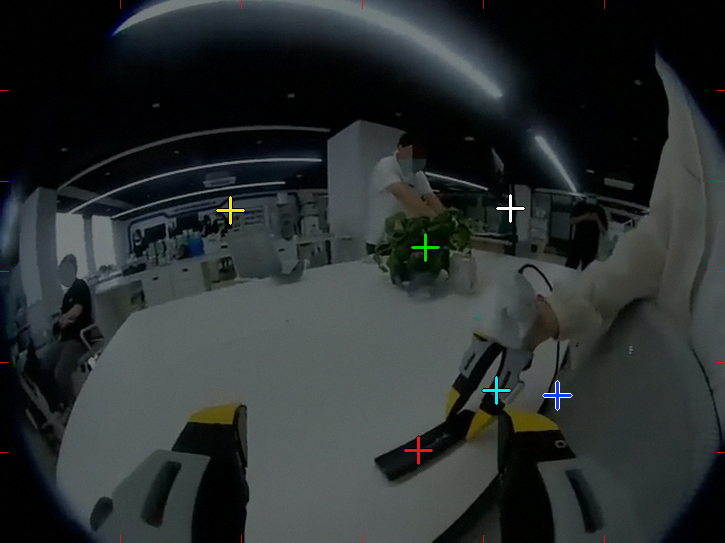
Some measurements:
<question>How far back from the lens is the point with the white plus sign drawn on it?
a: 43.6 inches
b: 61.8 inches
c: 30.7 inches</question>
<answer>b</answer>
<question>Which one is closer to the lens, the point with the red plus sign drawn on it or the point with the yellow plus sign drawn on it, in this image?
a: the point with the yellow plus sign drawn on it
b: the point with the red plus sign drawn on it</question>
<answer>b</answer>
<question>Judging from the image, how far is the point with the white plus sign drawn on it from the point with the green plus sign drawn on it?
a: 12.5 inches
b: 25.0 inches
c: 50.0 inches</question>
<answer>c</answer>
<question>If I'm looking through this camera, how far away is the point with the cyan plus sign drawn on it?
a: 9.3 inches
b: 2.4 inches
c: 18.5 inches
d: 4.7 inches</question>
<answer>a</answer>
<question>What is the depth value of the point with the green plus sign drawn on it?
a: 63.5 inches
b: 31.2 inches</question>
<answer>b</answer>
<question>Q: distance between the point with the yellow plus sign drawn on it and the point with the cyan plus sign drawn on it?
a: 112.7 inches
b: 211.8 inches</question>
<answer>b</answer>
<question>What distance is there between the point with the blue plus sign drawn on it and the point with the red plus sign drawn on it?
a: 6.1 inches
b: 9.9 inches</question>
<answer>b</answer>
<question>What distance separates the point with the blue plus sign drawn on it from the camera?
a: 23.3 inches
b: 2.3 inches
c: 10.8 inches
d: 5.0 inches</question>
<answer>c</answer>
